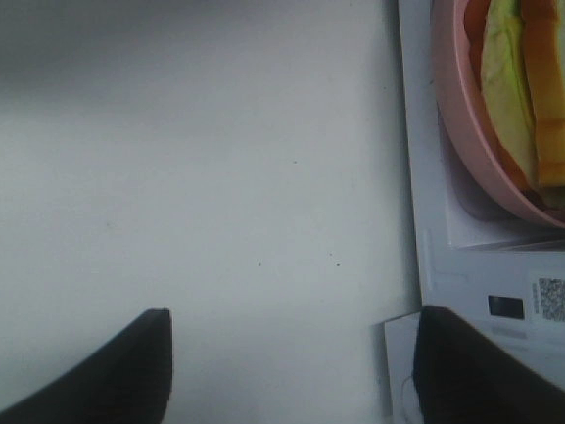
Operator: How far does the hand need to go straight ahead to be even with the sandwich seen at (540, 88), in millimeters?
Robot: ~202 millimeters
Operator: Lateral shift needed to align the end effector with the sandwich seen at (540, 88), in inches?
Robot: right by 6.0 inches
